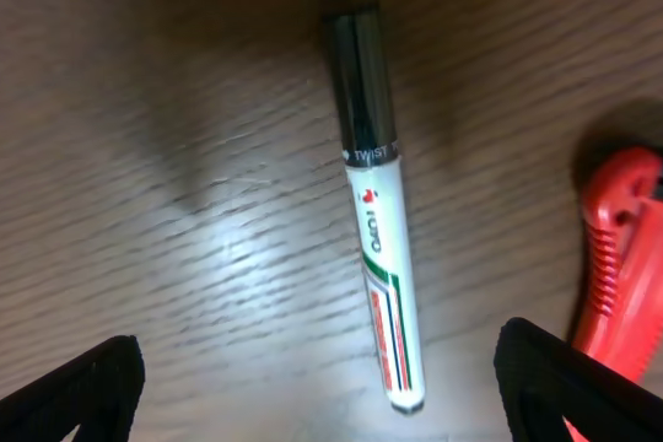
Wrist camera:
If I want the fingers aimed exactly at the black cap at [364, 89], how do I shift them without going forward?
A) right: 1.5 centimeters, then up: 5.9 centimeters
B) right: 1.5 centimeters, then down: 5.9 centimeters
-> A
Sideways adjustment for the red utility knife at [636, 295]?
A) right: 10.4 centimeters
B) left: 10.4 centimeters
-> A
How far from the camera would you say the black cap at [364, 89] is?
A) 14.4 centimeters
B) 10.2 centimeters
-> B
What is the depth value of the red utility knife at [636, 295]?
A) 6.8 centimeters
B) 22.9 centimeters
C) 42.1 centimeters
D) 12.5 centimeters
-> D
